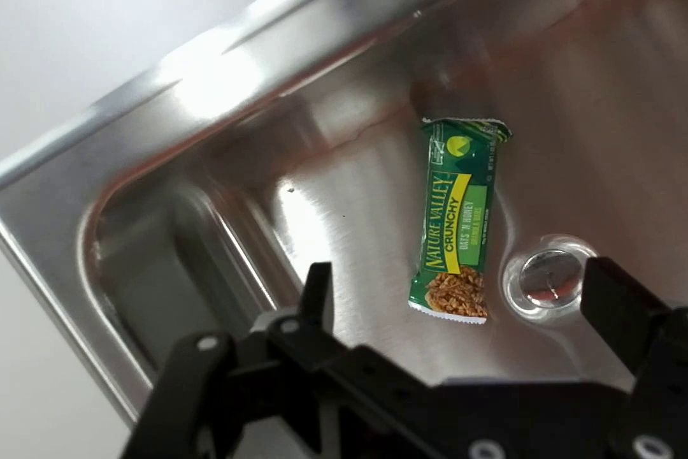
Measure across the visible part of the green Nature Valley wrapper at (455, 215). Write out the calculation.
Real span ≈ 13.5 cm
Edges: (442, 318), (468, 119)
Apparent span = √((468 − 442)² + (318 − 119)²) = 201 px
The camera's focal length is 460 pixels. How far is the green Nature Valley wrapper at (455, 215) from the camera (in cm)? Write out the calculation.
Distance from the camera = focal length × real span / apparent span = 460 × 13.5 / 201 = 30.9 cm
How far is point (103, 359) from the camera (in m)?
0.244
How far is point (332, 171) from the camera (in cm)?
31.4
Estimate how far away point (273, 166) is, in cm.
31.6
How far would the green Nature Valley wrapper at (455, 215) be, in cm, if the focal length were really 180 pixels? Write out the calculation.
Distance from the camera = focal length × real span / apparent span = 180 × 13.5 / 201 = 12.1 cm
